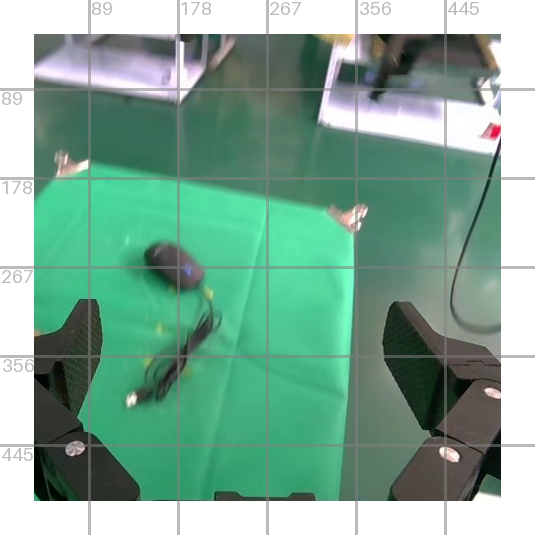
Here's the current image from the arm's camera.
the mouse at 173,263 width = 0.051 m
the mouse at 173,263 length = 0.094 m
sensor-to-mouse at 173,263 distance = 0.663 m
